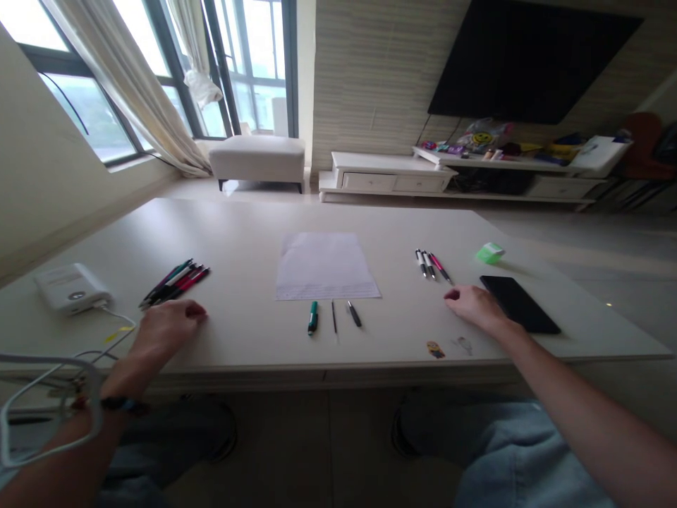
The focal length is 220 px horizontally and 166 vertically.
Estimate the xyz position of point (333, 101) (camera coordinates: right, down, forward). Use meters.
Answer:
(-0.036, -1.479, 1.598)

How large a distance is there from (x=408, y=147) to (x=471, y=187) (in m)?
0.703

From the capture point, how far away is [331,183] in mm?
1712

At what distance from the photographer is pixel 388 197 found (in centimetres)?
191.3

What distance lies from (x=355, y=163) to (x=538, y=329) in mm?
1619

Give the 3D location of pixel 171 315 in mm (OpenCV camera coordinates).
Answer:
(-227, 110, 299)

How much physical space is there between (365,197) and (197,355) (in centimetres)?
172.6

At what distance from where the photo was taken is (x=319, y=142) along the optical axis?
1803 millimetres

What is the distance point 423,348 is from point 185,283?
0.466 m

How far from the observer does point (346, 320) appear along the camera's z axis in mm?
404

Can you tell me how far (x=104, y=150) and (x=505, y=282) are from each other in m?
2.132

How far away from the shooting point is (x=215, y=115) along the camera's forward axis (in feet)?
6.745

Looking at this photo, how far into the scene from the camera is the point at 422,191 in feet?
5.727

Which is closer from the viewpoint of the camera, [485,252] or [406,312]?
[406,312]

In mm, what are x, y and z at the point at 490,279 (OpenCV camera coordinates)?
(351, 78, 529)

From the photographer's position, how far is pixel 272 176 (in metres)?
1.664

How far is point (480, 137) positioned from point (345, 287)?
207.5cm

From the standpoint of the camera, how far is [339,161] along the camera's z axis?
1.629m

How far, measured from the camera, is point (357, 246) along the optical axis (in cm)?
61.2
